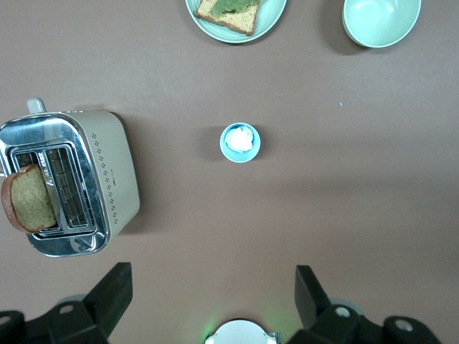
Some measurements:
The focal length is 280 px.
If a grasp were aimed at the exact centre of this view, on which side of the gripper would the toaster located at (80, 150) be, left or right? left
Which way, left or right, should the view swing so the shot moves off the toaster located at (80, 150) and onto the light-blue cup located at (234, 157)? right
